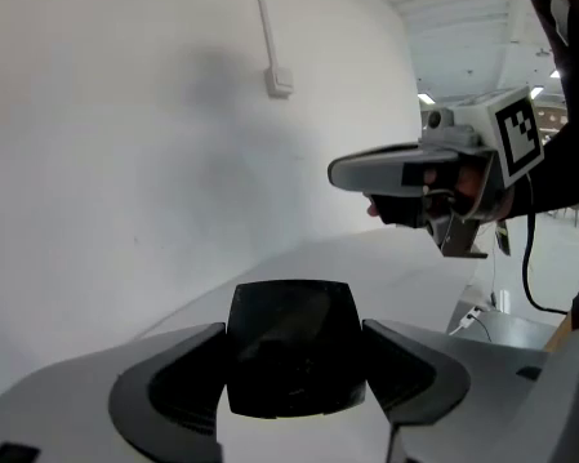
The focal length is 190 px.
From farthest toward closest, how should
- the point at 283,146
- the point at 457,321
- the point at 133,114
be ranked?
the point at 457,321 → the point at 283,146 → the point at 133,114

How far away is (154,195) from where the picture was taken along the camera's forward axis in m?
0.411

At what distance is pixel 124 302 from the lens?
390mm

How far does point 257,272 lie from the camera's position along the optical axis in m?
0.614

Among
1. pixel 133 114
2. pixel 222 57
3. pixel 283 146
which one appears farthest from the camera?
pixel 283 146

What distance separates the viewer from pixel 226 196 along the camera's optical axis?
53.5cm

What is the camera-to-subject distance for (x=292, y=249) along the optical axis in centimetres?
73.4

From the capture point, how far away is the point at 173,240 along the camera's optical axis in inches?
18.08

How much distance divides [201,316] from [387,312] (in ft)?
1.468

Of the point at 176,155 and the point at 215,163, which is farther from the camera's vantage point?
the point at 215,163

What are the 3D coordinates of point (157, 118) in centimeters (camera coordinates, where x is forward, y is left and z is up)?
(37.6, 31.6, 27.0)

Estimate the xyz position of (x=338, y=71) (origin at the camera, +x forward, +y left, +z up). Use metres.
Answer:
(0.733, -0.223, 0.744)

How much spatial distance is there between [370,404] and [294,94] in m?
0.851

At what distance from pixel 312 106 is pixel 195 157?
0.497 meters

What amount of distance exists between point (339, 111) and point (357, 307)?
816mm

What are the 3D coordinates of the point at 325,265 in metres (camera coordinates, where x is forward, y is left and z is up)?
(0.599, -0.113, -0.106)

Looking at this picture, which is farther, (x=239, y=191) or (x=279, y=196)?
(x=279, y=196)

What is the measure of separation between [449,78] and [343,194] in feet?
13.426

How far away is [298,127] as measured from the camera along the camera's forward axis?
0.653 metres

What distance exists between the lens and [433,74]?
7.991ft

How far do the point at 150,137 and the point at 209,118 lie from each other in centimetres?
16.2

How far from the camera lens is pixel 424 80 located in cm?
265.3

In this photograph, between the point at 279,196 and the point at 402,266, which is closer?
the point at 402,266
